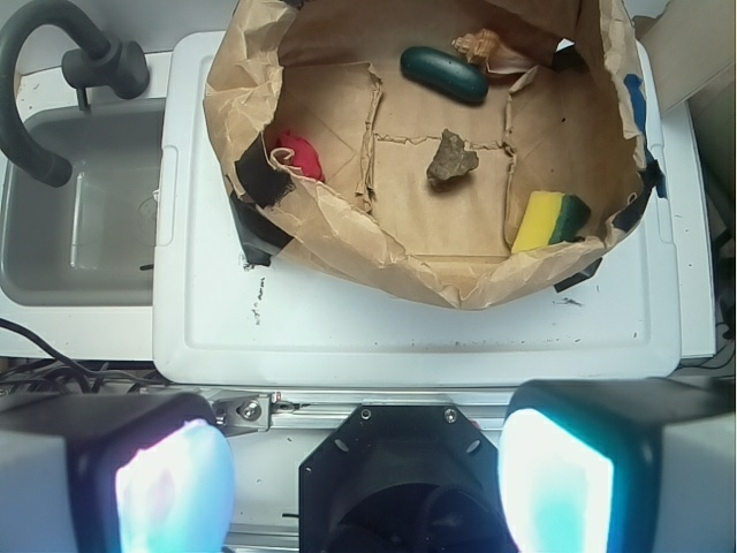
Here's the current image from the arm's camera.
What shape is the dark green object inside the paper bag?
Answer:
A long, rounded oval
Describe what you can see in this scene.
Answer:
An open brown paper bag sits on a white plastic lid, holding a sponge, a shell, a brown rocky lump, a smooth dark object and something red. A grey sink with a faucet is on the left. Two glowing gripper fingers show at the bottom of the view.
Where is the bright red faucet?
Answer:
The faucet is dark grey, not red; it's over the sink on the left.
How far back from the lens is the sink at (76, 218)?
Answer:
38.5 cm.
